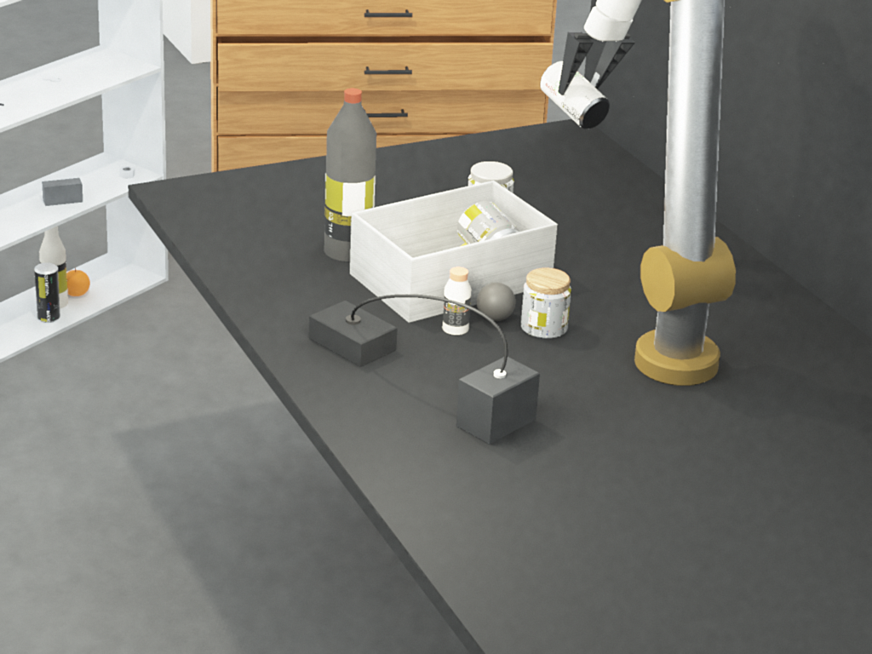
How long would a straight line from the can @ column 576, row 97 to the bottle @ column 460, row 293 be (meters)? -> 0.41m
please estimate depth for the jar @ column 546, row 303
I need it in meters. -> 3.20m
The ball @ column 496, row 301: more than 2m from the lens or not? -> yes
How far away does the can @ column 576, row 97 sit from the point where this was shot (meters)? -> 3.31m
From the viewpoint of this shot, is the bottle @ column 460, row 293 under 2m away? -> no
I need to know which of point column 277, row 157 and point column 328, row 249 is farther from the camera. -> point column 277, row 157
Which is at a greater distance from the camera, point column 335, row 237 or point column 249, row 373? -> point column 249, row 373
